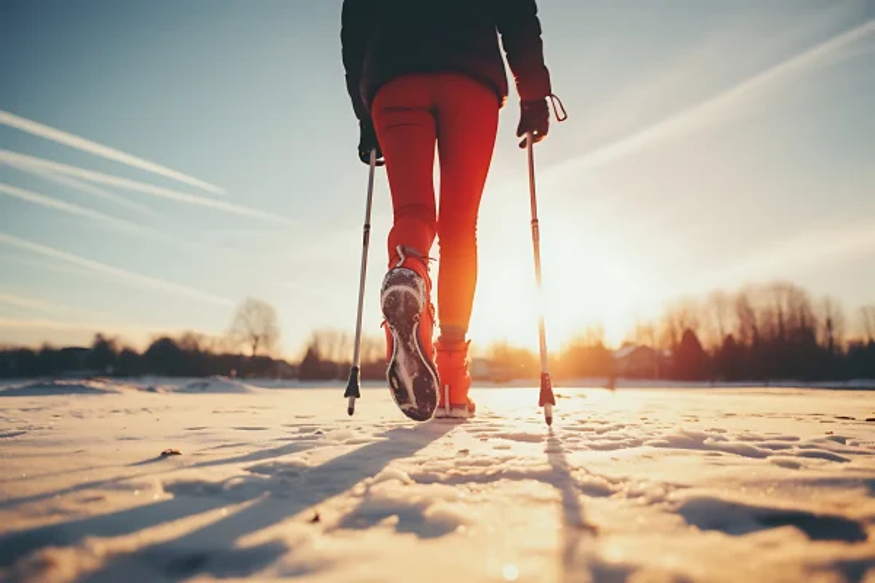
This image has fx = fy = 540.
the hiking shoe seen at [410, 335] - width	0.09 m
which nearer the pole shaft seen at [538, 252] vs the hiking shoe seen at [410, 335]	The hiking shoe
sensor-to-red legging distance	1.39 m
